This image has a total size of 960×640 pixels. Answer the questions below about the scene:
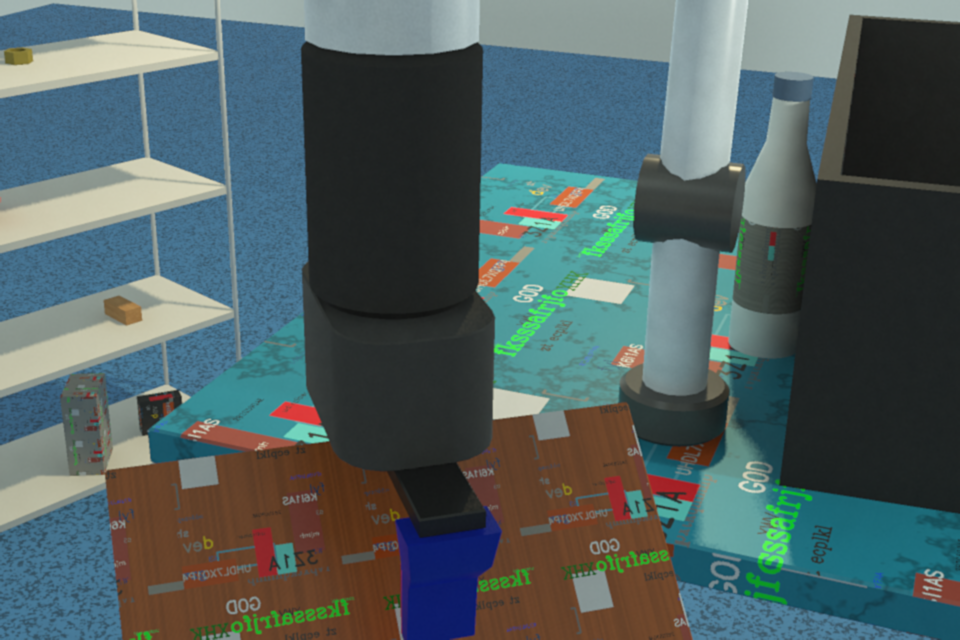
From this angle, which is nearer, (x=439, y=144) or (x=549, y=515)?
(x=439, y=144)

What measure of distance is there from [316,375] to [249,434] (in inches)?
22.92

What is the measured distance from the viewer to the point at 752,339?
1.094 m

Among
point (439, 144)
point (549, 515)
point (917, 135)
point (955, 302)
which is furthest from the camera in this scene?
point (917, 135)

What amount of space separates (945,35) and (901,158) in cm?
13.2

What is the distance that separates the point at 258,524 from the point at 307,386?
0.148 feet

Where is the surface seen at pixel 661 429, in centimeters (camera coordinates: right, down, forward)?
(13.1, 7.9, 94.5)

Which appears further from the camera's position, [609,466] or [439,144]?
[609,466]

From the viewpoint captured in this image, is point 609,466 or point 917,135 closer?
point 609,466

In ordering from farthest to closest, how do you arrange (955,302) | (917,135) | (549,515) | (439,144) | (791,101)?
(917,135), (791,101), (955,302), (549,515), (439,144)

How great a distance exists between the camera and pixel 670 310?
92.7cm

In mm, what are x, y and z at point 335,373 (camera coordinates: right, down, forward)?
(-40, 15, 364)

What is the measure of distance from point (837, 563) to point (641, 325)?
14.79 inches

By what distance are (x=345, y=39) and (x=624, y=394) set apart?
2.143ft

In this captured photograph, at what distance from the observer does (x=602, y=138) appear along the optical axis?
4512 millimetres

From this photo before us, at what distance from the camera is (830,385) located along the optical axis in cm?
86.6

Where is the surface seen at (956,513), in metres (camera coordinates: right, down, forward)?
(0.318, 0.129, 0.875)

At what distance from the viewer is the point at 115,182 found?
7.698 feet

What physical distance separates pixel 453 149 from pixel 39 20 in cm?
642.1

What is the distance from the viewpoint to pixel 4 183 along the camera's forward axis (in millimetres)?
3933

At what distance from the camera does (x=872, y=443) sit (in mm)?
873

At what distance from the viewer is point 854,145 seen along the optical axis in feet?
4.533

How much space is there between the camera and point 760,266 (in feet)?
3.504
